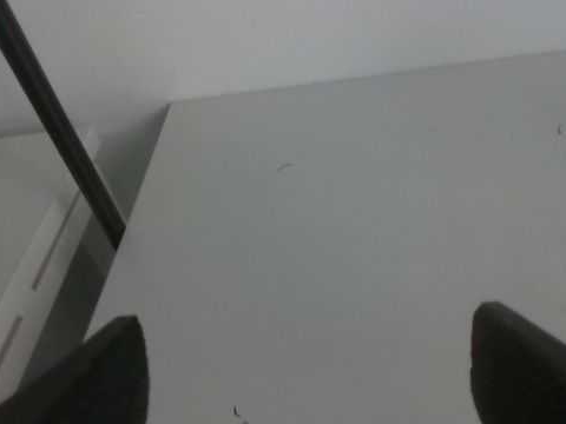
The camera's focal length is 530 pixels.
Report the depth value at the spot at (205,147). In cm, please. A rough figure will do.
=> about 58 cm
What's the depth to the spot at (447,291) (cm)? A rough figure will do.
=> about 38 cm
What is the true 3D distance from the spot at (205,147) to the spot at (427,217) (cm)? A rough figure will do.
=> about 26 cm
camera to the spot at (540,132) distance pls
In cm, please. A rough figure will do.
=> about 49 cm
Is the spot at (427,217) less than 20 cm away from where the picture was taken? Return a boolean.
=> false
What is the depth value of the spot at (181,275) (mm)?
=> about 444 mm
